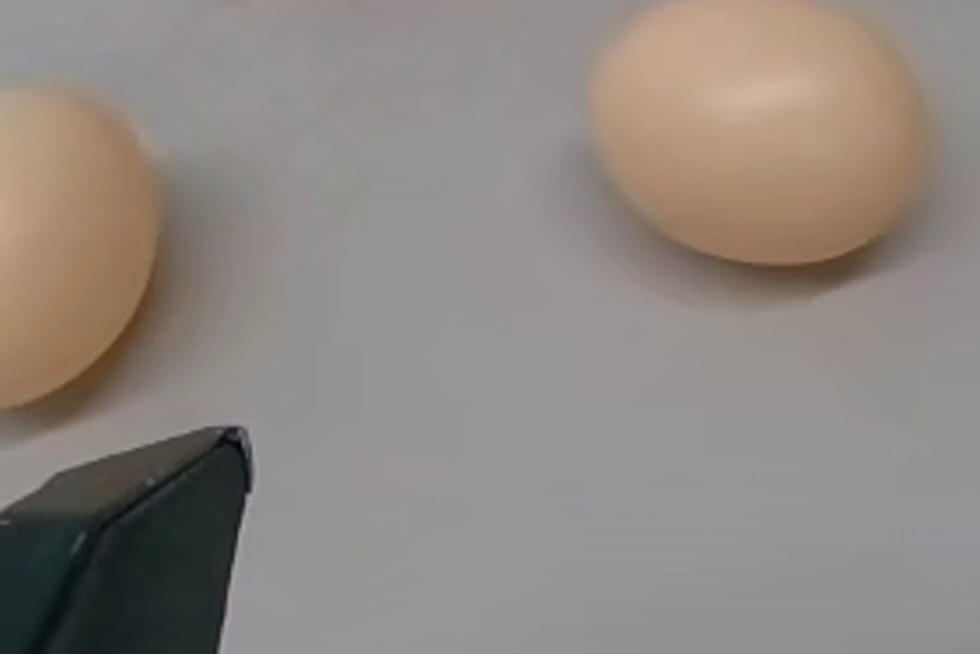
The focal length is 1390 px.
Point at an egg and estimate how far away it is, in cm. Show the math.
Pixel: (1, 229)
Endpoints: (0, 92), (0, 407)
Span in the image = 407 - 92 = 315 px
Real span: about 4.4 cm
Depth = focal length * real span / span in the image = 1390 * 4.4 / 315 = 19.4 cm
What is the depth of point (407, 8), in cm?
24.2
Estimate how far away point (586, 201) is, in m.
0.215
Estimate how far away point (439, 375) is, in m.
0.200
